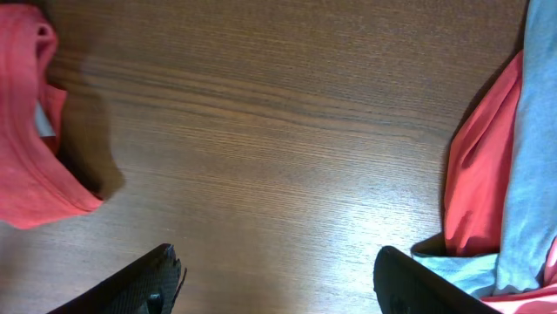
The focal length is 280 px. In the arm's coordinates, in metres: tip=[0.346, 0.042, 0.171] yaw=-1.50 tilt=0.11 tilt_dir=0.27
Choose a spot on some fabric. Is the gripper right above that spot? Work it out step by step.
Fabric: at (43, 195)
Going straight down, the gripper lands at: (281, 133)
Gap right in the image ≈ -0.227 m
Gap up in the image ≈ -0.058 m
Image right, in the arm's axes = (cos(yaw), sin(yaw)) = (cos(-1.50), sin(-1.50)) = (0.071, -0.997)
Image up, in the arm's axes = (-sin(yaw), cos(yaw)) = (0.997, 0.071)
Move = gap right × image right + gap up × image up = -0.227 × (0.071, -0.997) + (-0.058) × (0.997, 0.071) = (-0.074, 0.222) m
Target = tip + move = (0.346, 0.042) + (-0.074, 0.222) = (0.272, 0.264) m
Distance to move = √((-0.074)² + 0.222²) = 0.234 m
Lined up (within 0.02 m)? 0.234 ≥ 0.02, so no
